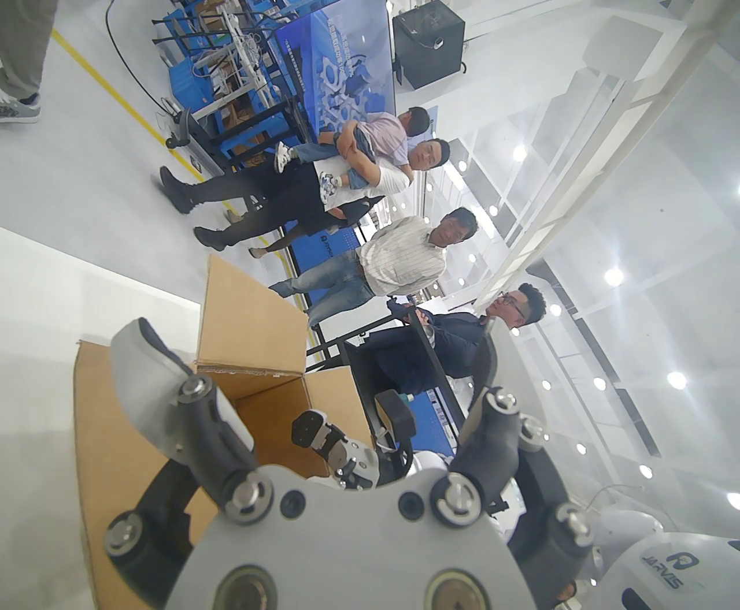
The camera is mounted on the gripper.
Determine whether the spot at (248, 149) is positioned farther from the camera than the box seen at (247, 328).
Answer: Yes
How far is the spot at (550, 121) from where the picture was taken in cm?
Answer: About 401 cm
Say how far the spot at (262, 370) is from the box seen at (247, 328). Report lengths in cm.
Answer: About 7 cm
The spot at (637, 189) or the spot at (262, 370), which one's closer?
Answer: The spot at (262, 370)
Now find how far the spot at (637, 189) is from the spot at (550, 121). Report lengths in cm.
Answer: About 164 cm
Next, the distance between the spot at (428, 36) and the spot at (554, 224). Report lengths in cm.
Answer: About 378 cm
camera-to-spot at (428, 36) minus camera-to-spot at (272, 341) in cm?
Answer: About 224 cm
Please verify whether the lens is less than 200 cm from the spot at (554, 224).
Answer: No
